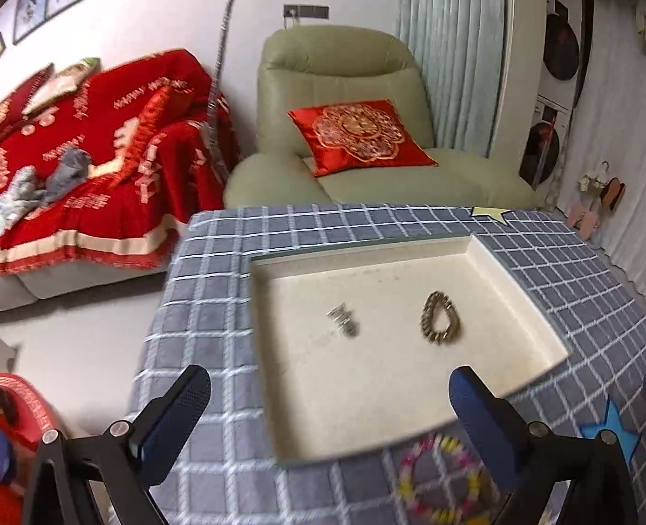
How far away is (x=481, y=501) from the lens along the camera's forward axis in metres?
0.132

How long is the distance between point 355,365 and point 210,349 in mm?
134

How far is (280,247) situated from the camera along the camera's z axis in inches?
14.76

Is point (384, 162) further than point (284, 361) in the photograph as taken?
Yes

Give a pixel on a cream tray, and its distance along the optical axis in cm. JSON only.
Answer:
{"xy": [527, 293], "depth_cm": 26.6}

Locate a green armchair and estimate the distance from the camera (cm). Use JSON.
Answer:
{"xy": [350, 120], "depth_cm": 91.2}

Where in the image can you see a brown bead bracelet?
(440,319)

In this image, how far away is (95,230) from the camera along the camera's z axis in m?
0.728

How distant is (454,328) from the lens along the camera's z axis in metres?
0.253

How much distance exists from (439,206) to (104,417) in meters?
1.107

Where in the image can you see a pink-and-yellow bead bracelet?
(433, 479)

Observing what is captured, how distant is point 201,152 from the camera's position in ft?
2.405

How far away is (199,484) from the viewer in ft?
0.492

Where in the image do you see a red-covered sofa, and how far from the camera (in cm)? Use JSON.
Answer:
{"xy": [112, 206], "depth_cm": 73.9}

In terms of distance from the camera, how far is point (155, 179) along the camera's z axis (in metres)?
0.697

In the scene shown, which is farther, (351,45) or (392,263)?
(351,45)

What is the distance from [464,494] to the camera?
140 millimetres

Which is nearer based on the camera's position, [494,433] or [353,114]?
[494,433]

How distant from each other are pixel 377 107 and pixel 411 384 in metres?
1.052

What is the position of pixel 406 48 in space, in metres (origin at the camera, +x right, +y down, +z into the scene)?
(0.399, -1.066, 1.085)

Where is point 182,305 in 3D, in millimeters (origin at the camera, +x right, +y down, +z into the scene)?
(-151, 44, 281)

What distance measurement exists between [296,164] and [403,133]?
16.81 inches
